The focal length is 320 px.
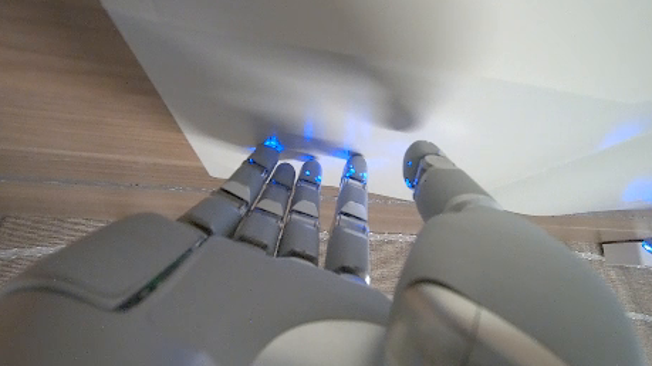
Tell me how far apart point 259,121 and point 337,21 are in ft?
0.238

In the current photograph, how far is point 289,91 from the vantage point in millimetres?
129

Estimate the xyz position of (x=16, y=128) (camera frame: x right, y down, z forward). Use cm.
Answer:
(-16.9, -2.8, 17.3)

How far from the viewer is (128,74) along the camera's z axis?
12.3 centimetres

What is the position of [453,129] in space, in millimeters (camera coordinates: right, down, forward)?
(64, -24, 158)

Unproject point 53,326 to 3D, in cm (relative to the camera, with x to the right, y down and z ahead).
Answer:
(-4.2, 2.0, 4.9)

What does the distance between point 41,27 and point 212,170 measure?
14.2 centimetres

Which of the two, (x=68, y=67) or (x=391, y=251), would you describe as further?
(x=391, y=251)

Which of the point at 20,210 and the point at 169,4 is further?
the point at 20,210

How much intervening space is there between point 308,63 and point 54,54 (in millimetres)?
90

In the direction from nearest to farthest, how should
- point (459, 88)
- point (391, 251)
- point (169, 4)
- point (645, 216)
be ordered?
1. point (169, 4)
2. point (459, 88)
3. point (645, 216)
4. point (391, 251)

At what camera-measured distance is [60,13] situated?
0.311ft

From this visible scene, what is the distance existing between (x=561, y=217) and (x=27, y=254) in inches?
30.82

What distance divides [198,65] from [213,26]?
23 mm

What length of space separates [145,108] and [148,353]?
12.8 centimetres

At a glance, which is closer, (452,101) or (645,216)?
(452,101)

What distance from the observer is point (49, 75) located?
0.125 m

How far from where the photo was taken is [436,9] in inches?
3.50

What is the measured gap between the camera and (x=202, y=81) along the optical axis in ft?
0.413

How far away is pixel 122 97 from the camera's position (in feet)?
0.458

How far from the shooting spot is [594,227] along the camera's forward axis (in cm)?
49.6

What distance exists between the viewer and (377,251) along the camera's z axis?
0.606 metres

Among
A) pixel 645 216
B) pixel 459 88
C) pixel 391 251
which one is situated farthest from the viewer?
pixel 391 251
